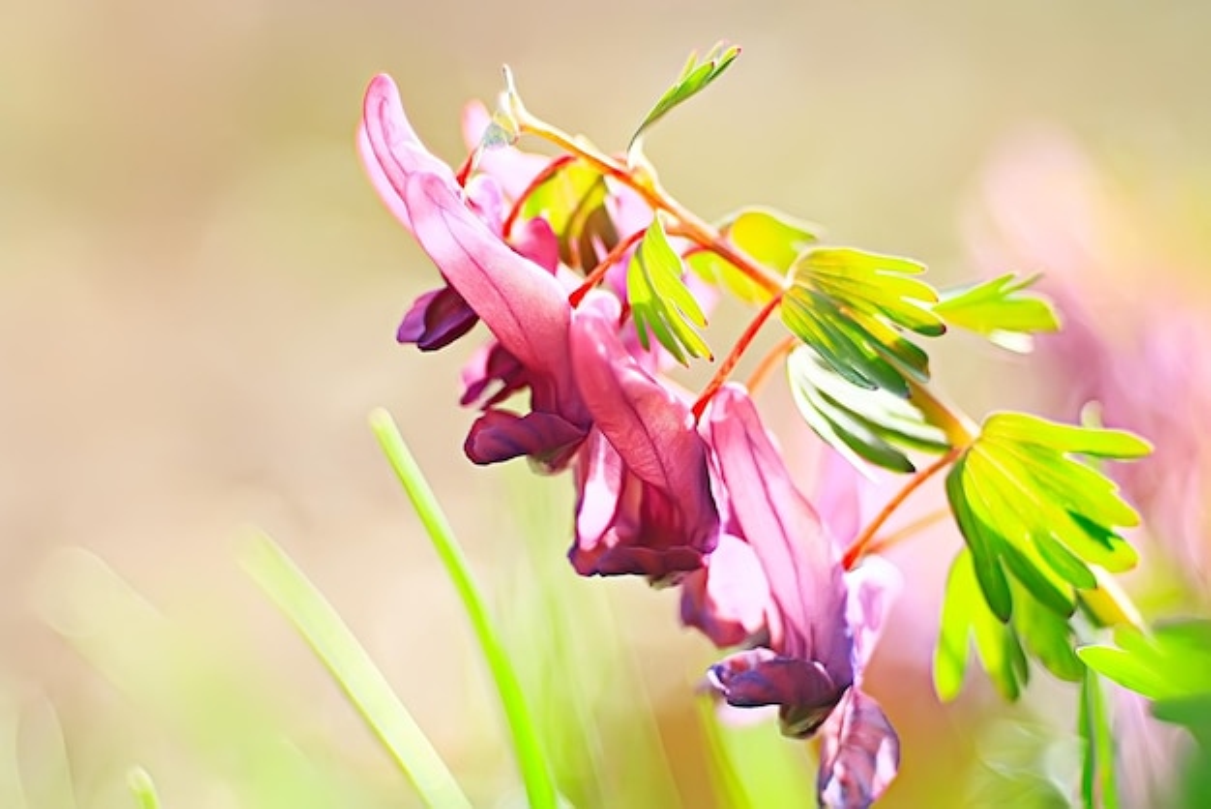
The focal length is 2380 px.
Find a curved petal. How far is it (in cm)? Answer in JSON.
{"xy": [780, 537], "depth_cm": 11.8}
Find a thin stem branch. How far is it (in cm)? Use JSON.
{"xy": [652, 200], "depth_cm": 11.8}
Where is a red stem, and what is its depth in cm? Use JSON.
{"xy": [736, 355], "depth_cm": 11.4}
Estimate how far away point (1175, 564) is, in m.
0.138
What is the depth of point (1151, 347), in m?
0.156
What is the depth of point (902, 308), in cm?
11.3
